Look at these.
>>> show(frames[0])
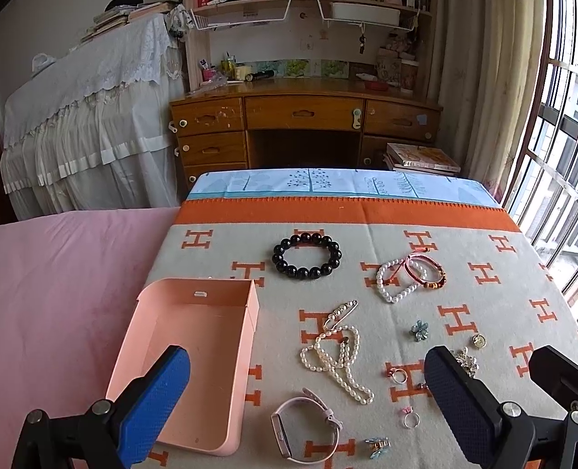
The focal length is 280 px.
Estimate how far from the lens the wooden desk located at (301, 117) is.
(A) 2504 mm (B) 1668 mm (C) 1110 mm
(C)
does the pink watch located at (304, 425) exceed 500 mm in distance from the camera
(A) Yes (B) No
(B)
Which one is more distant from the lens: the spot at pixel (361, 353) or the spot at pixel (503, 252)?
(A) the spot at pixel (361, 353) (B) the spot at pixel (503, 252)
(B)
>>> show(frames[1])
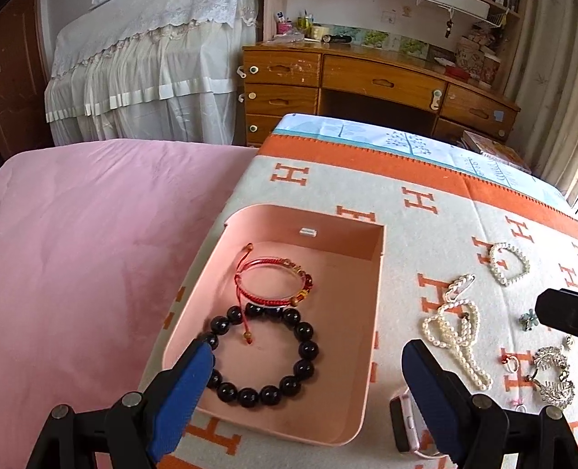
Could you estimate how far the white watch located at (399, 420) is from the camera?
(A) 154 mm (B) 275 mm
(A)
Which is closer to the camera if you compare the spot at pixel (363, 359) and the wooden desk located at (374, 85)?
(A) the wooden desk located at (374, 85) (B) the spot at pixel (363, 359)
(B)
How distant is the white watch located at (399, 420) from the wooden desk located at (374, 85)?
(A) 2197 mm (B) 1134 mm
(B)
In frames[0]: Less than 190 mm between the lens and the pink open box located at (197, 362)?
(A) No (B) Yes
(A)
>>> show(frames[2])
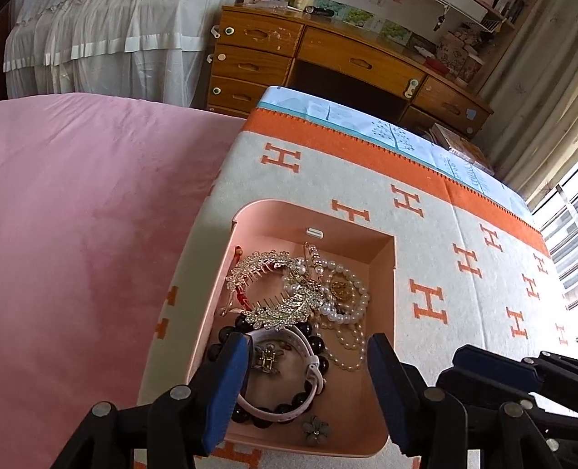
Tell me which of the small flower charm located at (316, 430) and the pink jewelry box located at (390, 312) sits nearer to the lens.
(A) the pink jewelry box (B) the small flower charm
(B)
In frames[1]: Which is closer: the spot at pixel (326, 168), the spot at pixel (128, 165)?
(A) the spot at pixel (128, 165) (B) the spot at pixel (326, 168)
(B)
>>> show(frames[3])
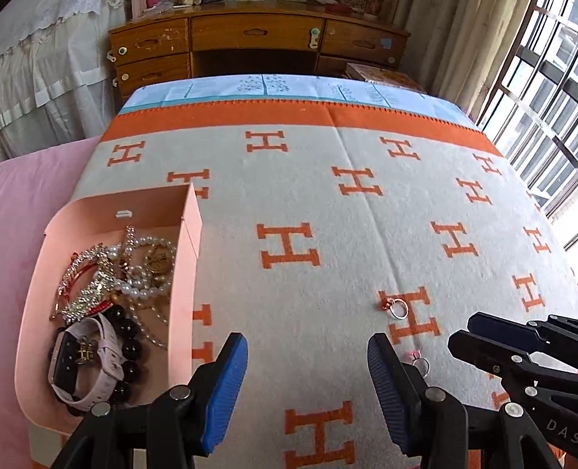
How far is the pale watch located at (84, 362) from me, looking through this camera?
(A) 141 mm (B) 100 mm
(A)
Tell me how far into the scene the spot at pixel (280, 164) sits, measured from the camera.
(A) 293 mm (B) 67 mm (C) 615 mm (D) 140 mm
(A)
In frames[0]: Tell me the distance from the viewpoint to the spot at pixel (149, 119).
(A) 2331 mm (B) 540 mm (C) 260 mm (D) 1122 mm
(D)
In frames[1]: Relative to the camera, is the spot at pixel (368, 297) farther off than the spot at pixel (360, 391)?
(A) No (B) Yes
(B)
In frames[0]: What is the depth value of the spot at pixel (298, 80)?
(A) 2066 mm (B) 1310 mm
(B)
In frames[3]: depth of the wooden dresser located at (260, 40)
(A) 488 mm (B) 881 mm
(B)
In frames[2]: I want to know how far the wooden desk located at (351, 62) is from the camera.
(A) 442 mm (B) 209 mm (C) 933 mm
(C)
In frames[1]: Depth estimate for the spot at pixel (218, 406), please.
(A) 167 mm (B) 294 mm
(A)
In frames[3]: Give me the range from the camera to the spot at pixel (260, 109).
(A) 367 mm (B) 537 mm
(A)
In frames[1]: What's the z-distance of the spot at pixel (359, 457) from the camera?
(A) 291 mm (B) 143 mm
(B)
